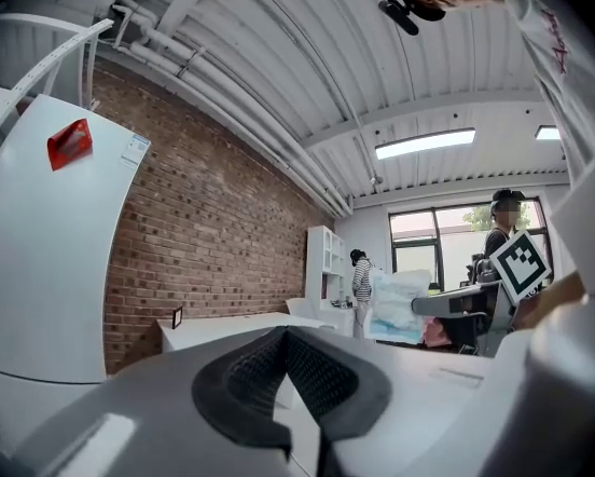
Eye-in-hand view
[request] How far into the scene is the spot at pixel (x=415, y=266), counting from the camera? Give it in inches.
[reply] Roughly 120.6 inches.
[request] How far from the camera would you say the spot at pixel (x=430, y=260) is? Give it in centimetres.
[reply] Roughly 293.9 centimetres.
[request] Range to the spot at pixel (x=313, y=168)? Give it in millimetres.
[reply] Roughly 2073 millimetres.
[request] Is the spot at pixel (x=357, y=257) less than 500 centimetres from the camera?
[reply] Yes.
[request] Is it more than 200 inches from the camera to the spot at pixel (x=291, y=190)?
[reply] No.
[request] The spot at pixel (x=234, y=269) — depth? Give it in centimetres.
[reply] Roughly 138.7 centimetres.
